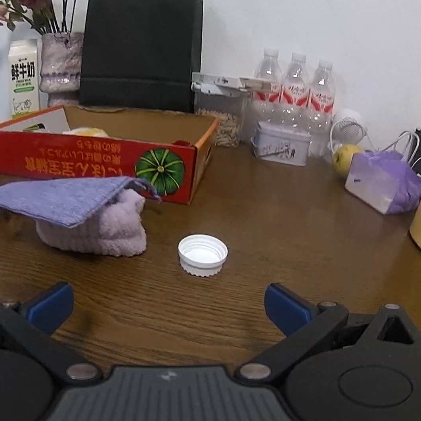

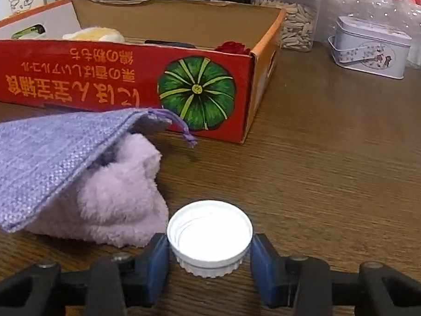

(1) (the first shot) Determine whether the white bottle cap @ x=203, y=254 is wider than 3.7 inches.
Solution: no
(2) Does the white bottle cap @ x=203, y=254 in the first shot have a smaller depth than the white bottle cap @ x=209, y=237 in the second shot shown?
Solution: no
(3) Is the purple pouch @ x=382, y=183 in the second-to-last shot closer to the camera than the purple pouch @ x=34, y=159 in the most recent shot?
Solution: no
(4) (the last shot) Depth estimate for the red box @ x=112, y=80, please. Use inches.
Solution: 10.3 inches
